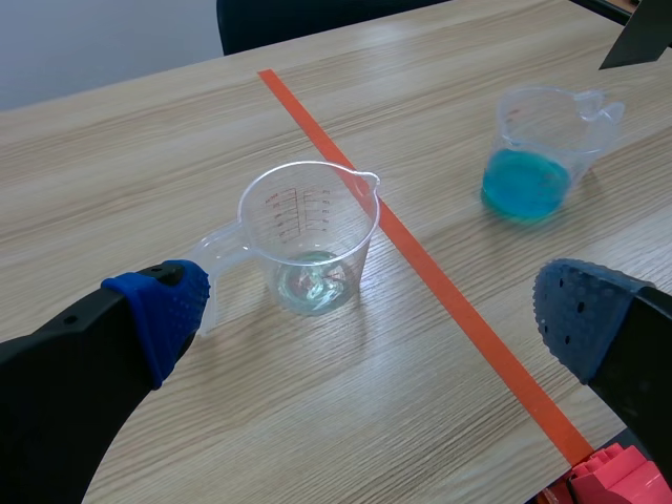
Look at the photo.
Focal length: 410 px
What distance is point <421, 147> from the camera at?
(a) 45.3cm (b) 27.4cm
a
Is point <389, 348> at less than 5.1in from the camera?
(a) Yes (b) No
b
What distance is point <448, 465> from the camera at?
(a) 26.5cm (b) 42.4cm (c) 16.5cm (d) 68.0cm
a
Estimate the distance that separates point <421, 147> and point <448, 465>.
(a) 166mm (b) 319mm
b
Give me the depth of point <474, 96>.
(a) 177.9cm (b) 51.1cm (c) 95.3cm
b
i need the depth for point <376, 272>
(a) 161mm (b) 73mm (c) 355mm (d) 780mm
c
